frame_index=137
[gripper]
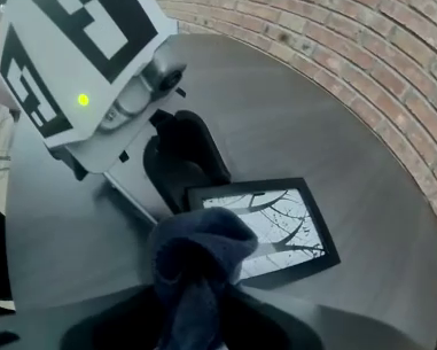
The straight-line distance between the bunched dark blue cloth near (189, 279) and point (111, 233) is 4.1 in.
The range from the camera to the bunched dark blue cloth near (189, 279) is 3.3 in.
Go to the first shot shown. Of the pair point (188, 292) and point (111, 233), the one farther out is point (111, 233).
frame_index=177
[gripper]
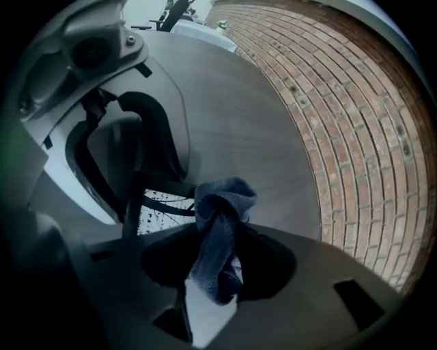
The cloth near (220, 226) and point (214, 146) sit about 4.7 in from each other.
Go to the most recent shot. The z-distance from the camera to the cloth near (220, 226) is 3.4 in.
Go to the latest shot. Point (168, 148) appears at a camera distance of 3.3 in.
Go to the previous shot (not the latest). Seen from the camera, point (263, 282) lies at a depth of 5.3 in.
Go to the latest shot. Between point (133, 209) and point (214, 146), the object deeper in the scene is point (214, 146).
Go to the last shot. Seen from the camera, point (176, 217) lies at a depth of 4.2 in.
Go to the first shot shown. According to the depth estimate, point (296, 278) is 5.6 in from the camera.
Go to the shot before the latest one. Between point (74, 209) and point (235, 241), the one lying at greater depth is point (74, 209).
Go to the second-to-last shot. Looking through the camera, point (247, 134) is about 10.7 in away.
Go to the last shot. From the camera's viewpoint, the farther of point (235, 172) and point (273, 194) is point (273, 194).
